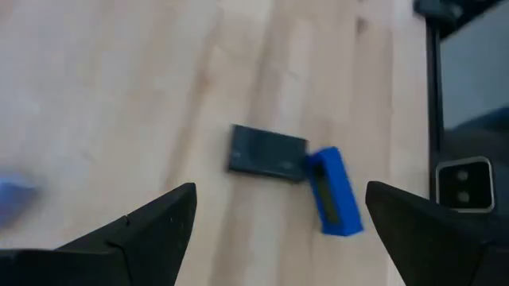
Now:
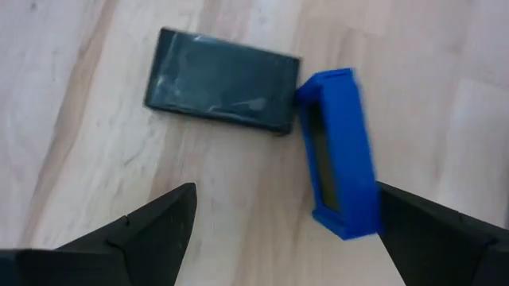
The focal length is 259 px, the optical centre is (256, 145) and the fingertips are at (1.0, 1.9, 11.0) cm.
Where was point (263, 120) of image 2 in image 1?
[291, 174]
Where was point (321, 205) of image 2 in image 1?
[324, 222]
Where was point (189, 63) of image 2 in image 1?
[251, 144]
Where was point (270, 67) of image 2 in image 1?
[292, 145]
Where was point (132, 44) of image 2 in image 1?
[209, 132]
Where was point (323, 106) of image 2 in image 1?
[324, 166]
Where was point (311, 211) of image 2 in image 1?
[319, 228]
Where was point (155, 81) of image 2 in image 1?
[233, 154]
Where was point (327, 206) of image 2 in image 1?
[330, 221]
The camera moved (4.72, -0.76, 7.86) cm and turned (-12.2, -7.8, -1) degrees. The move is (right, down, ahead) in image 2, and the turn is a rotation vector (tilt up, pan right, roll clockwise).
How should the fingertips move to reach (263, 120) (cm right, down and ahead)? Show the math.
Same point in image 1: (291, 174)
Lens distortion: small
Without the rotation = (291, 174) rotated by (12.2, 7.8, 1) degrees = (328, 120)
Shift in x = 328 - 263 = 65 px
Pixels from centre = 328 - 256 = 72 px
Depth = (focal length × move right - pixels from centre × move ahead) / shift = (259 × 4.72 - 72 × 7.86) / 65 = (1222.48 - 565.92) / 65 = 656.56 / 65 = 10.1 cm
Right of the camera = (x - centre x) × depth / focal length = (263 - 256) × 10.1 / 259 = 0.3 cm
Down from the camera = (y - centre y) × depth / focal length = (120 - 145) × 10.1 / 259 = -1.0 cm
From the fingertips = (right, down, depth) - fingertips = (0.3, -1.0, 10.1) - (1.0, 1.9, 11.0) = (-0.7, -2.9, -0.9) cm
Between the fingers? no
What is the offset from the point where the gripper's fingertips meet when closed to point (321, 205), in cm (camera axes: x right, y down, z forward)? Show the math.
Same point in image 1: (324, 222)
Lens distortion: small
Without the rotation = (324, 222) rotated by (12.2, 7.8, 1) degrees = (359, 168)
Shift in x = 359 - 321 = 38 px
Pixels from centre = 359 - 256 = 103 px
Depth = (focal length × move right - pixels from centre × move ahead) / shift = (259 × 4.72 - 103 × 7.86) / 38 = (1222.48 - 809.58) / 38 = 412.9 / 38 = 10.9 cm
Right of the camera = (x - centre x) × depth / focal length = (321 - 256) × 10.9 / 259 = 2.7 cm
Down from the camera = (y - centre y) × depth / focal length = (205 - 145) × 10.9 / 259 = 2.5 cm
From the fingertips = (right, down, depth) - fingertips = (2.7, 2.5, 10.9) - (1.0, 1.9, 11.0) = (1.7, 0.6, -0.1) cm
Between the fingers? yes
